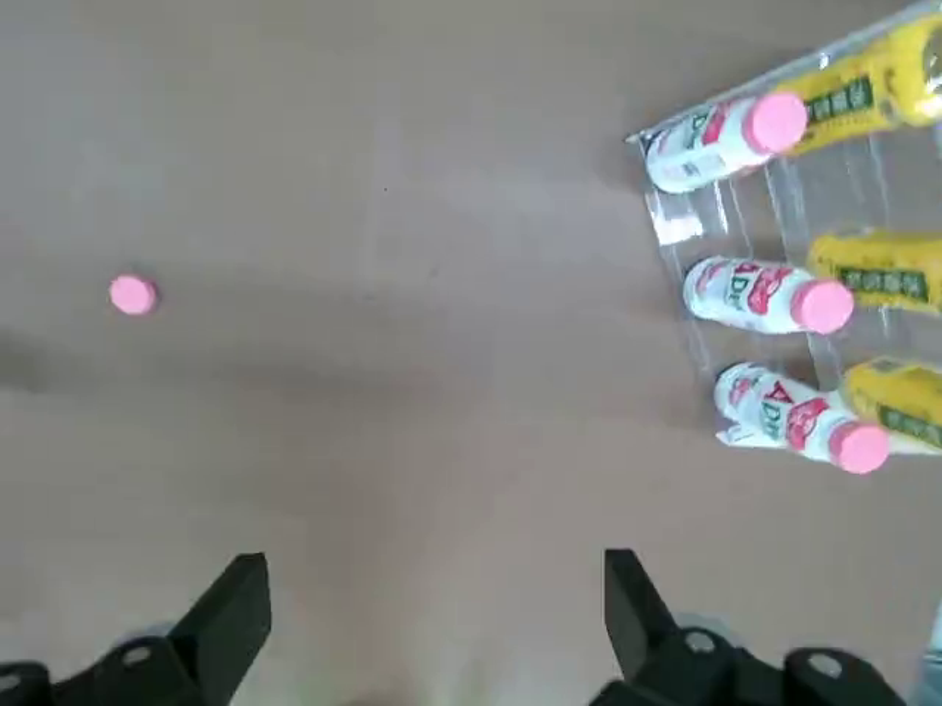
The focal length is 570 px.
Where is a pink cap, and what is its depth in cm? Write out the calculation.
Position in the image: (131, 296)
Edge pixels: (109, 294), (156, 294)
Size in the image = 156 - 109 = 47 px
Real size ~ 4.7 cm
Depth = focal length * real size / size in the image = 570 * 4.7 / 47 = 57.0 cm
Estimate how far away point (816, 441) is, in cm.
46.3
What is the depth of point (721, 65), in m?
0.57
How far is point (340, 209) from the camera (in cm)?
58.4
